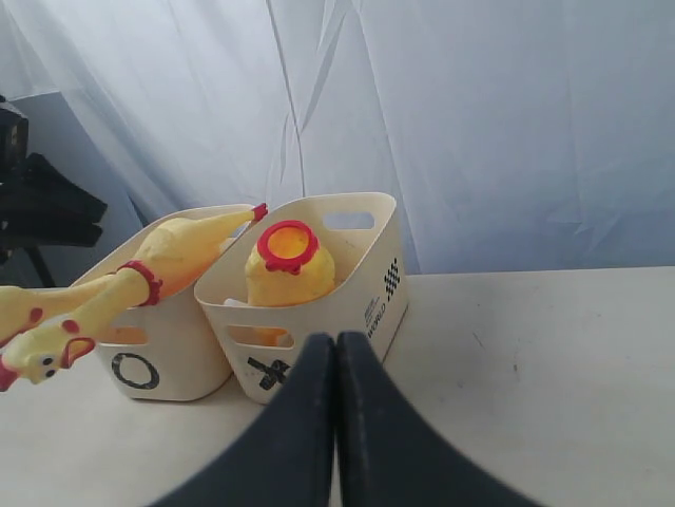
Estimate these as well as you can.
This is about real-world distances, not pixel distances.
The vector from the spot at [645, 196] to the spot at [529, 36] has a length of 10.3 in.
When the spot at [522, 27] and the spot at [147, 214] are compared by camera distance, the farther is the spot at [147, 214].
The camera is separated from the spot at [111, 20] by 33.5 in.
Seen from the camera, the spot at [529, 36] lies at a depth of 25.0 in.
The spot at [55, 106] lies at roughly 43.6 in from the camera.
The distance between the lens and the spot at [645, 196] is 27.0 in.
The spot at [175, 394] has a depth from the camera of 23.4 in.
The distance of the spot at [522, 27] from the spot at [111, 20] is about 25.1 in.
